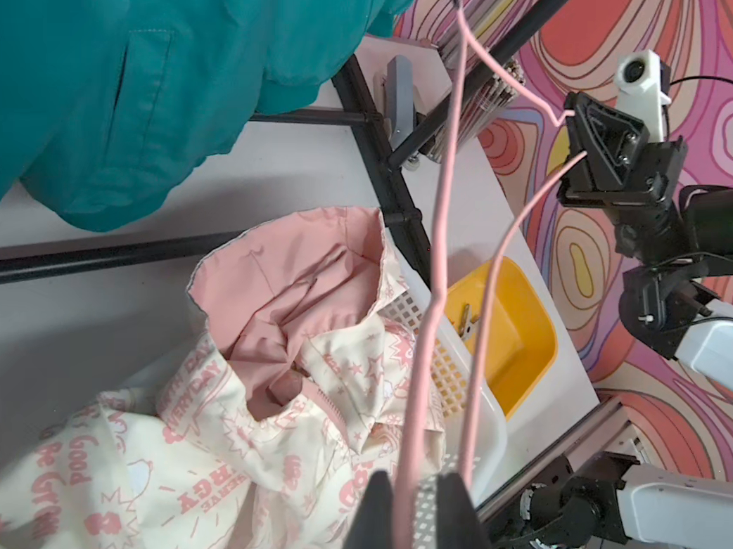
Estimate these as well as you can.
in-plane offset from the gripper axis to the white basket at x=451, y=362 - right: 4.7 cm and down: 26.8 cm
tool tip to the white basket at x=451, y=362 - 43.7 cm
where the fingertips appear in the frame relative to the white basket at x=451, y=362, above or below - below
